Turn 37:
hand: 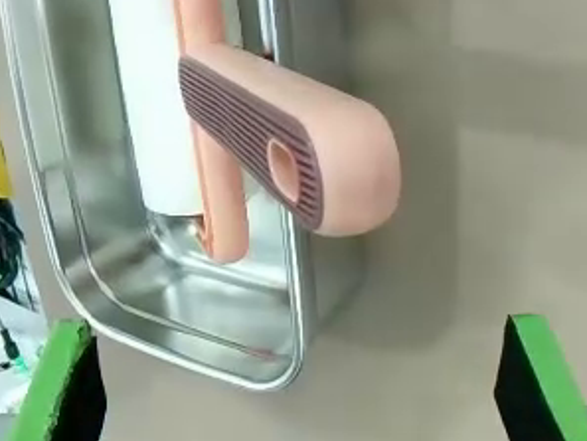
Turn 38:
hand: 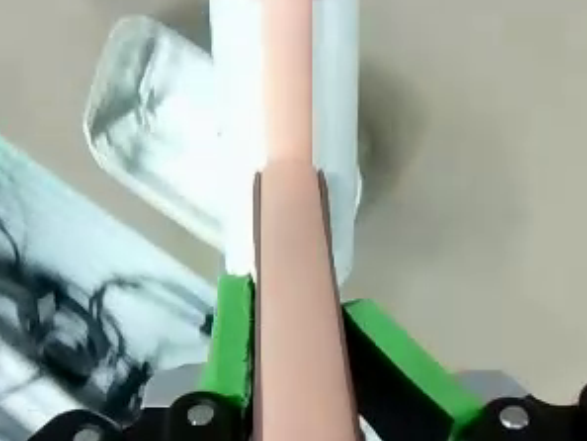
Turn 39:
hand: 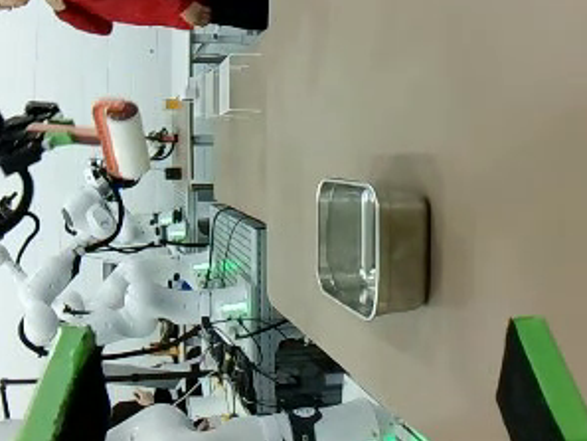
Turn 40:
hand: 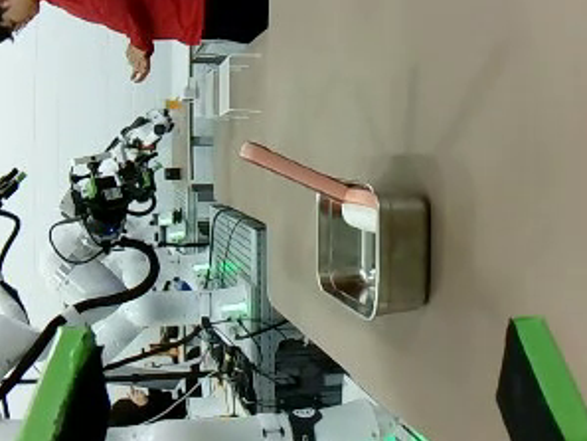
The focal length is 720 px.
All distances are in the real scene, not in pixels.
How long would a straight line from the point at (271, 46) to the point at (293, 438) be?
About 0.655 metres
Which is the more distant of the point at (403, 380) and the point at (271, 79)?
The point at (271, 79)
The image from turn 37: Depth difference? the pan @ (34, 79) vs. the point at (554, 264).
About 0.039 metres
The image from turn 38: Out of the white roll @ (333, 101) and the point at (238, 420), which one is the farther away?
The white roll @ (333, 101)
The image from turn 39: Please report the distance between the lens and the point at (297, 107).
About 1.076 metres
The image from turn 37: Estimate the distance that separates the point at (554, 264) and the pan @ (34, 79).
About 0.201 metres
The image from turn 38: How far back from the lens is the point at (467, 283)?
About 0.500 metres
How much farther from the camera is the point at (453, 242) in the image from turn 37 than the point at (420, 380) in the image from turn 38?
0.125 metres
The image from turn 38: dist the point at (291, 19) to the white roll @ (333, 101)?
About 0.031 metres
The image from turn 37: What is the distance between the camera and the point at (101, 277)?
About 0.298 metres
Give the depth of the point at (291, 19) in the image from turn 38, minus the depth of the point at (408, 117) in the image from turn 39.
-0.517 metres
